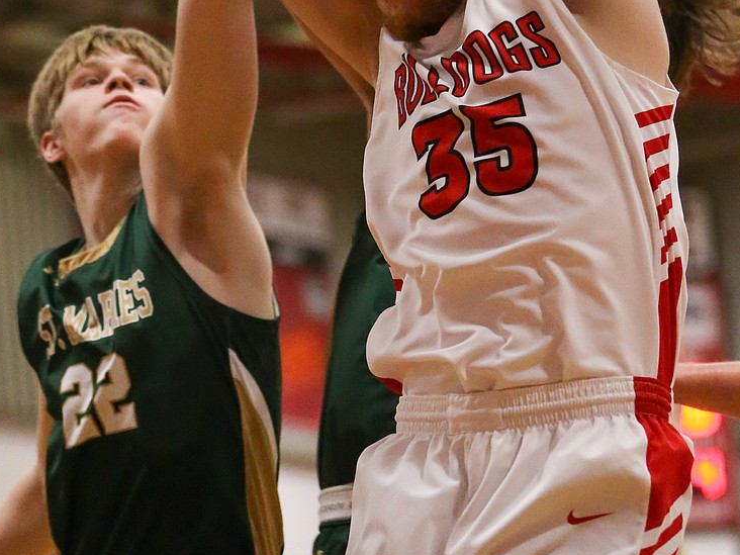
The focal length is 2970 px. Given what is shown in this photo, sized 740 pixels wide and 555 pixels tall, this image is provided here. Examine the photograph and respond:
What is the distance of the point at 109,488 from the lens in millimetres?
6478

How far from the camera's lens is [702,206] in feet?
94.8

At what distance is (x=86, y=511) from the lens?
6587 millimetres

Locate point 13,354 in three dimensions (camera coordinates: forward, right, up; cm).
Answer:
(2462, -296, -64)

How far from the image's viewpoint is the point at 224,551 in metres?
6.34

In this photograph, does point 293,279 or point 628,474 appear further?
point 293,279

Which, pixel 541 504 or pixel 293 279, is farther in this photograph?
pixel 293 279

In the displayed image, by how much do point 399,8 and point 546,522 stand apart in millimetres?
1187

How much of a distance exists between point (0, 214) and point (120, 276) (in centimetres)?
1846

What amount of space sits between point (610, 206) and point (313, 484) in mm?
22597

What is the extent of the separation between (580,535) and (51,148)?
12.6 ft

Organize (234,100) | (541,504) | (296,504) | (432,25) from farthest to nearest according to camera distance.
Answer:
(296,504), (234,100), (432,25), (541,504)

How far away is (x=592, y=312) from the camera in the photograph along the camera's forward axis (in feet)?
14.7

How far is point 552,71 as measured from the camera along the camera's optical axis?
4.68 meters

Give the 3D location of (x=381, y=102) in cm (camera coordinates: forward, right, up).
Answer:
(515, 2, 30)

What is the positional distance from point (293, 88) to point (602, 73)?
23236mm

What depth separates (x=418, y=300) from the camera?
187 inches

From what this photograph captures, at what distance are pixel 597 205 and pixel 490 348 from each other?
0.27 meters

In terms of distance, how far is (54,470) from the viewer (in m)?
6.78

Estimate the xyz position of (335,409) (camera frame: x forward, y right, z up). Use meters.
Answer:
(6.37, -0.07, -0.28)

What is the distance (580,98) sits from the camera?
4.66m

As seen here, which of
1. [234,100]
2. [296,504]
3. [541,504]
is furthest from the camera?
[296,504]

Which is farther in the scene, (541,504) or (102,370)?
(102,370)
